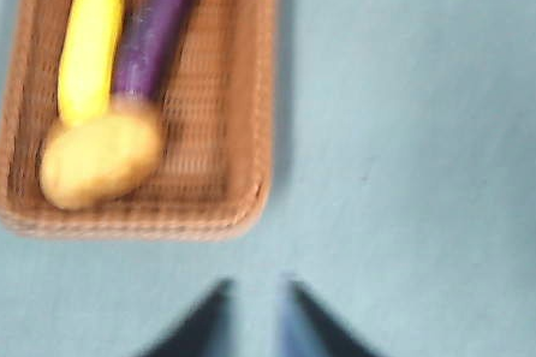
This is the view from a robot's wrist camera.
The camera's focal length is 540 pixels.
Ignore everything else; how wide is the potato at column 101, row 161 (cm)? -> 6.0cm.
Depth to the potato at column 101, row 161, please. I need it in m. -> 0.385m.
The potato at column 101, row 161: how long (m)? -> 0.095m.
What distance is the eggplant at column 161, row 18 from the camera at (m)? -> 0.436m.
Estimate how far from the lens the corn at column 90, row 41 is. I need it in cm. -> 42.8cm.
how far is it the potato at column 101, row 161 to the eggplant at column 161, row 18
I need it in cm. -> 13.2cm.
